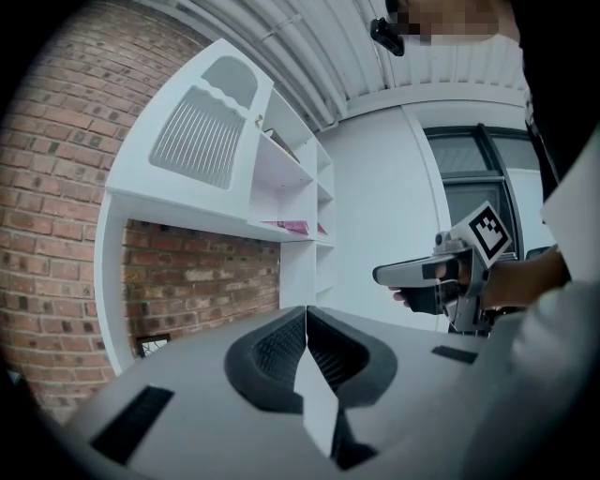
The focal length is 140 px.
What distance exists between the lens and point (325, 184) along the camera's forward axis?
98.3cm

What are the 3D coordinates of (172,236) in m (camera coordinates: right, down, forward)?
(-0.469, -0.007, 0.410)

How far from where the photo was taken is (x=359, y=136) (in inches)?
47.26

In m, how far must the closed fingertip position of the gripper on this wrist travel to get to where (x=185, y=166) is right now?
0.33

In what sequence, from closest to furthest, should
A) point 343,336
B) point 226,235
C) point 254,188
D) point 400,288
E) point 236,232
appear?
point 343,336 → point 400,288 → point 236,232 → point 226,235 → point 254,188

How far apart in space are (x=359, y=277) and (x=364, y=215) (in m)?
0.50

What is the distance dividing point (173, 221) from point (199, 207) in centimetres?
19.9

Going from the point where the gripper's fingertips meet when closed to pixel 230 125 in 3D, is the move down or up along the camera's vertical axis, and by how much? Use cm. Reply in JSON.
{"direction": "up", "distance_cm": 35.8}

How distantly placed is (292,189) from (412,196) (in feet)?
3.02

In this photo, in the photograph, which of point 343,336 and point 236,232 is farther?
point 236,232

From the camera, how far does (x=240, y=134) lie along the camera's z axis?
0.32 metres

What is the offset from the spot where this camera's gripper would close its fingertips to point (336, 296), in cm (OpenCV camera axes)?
(22.7, 35.1, 81.9)

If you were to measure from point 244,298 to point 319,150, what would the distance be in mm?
1002

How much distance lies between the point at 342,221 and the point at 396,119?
122.0 centimetres

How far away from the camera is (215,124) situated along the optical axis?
26.2 centimetres

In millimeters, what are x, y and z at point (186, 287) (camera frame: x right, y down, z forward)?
(-442, 186, 436)

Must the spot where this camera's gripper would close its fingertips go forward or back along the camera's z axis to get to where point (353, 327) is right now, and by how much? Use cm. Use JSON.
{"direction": "back", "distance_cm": 3.9}

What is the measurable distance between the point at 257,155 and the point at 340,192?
35.25 inches

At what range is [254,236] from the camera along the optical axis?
612mm

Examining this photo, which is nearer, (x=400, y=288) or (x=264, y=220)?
(x=400, y=288)

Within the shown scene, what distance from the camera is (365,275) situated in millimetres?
1025

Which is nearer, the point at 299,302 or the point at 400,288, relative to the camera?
the point at 400,288

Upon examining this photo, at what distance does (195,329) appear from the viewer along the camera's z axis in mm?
436

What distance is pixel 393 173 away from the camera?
1.00 metres

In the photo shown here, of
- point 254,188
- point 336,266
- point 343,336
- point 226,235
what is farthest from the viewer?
point 336,266

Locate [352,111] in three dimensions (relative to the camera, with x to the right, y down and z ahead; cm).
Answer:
(52.6, -135.2, 115.3)

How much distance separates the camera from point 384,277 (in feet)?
0.54
